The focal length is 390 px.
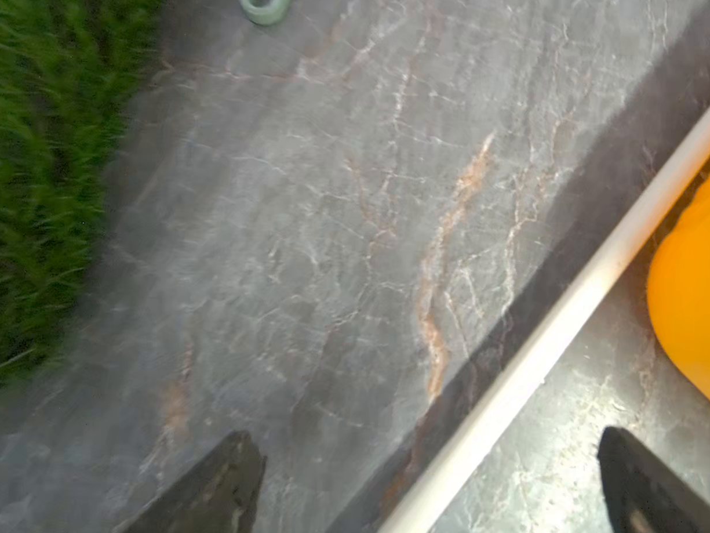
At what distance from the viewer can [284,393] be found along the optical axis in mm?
182

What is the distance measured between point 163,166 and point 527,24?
20.0 centimetres

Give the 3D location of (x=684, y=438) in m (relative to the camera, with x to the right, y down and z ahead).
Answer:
(0.145, 0.071, 0.156)

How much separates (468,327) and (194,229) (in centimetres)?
13.3

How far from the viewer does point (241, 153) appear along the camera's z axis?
19.9cm

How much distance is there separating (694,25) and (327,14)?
205 millimetres

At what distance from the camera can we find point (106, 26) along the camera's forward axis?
0.181 metres

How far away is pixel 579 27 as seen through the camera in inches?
7.39

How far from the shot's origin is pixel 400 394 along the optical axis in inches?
6.91

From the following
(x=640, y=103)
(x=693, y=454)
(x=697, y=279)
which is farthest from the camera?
(x=640, y=103)

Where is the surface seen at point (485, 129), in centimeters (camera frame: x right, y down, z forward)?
(6.7, -6.6, 18.6)

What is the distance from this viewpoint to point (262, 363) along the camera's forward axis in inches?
7.26

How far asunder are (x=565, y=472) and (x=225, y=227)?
7.21 inches

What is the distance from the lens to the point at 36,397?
19.4 cm

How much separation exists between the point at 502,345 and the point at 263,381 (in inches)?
4.20

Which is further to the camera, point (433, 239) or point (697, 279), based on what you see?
point (433, 239)

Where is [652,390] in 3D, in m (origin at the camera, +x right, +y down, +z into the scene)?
(0.134, 0.052, 0.161)

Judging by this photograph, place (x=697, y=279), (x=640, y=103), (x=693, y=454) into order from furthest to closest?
(x=640, y=103), (x=693, y=454), (x=697, y=279)

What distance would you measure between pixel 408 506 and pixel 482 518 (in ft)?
0.152

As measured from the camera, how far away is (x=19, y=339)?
0.556 feet

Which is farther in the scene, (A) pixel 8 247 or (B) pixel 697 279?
(A) pixel 8 247

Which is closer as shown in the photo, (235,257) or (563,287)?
(563,287)

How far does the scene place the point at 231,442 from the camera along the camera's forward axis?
0.095 meters
